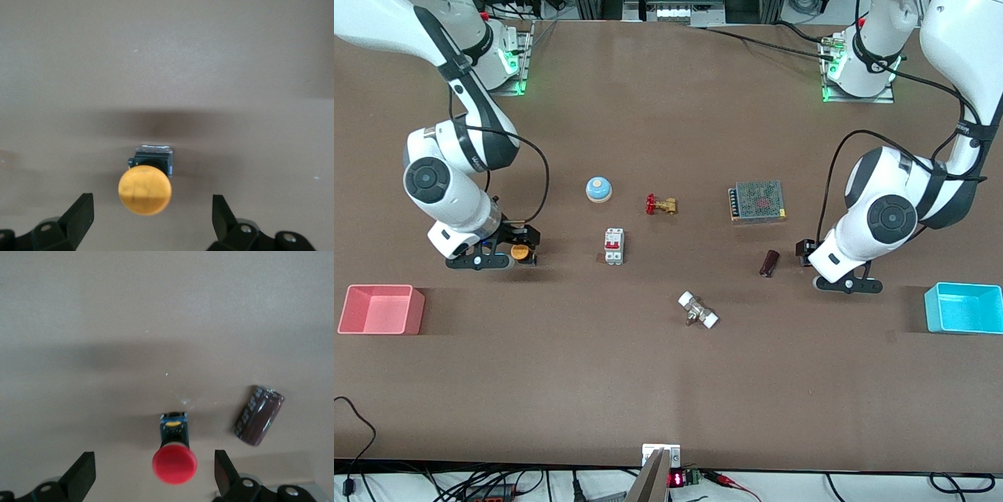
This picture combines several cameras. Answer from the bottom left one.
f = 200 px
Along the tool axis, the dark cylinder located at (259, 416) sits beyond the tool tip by 4.8 centimeters.
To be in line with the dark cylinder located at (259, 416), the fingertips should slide 10.5 centimeters right.
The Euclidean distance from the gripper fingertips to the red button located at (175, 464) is 1.9 centimeters.
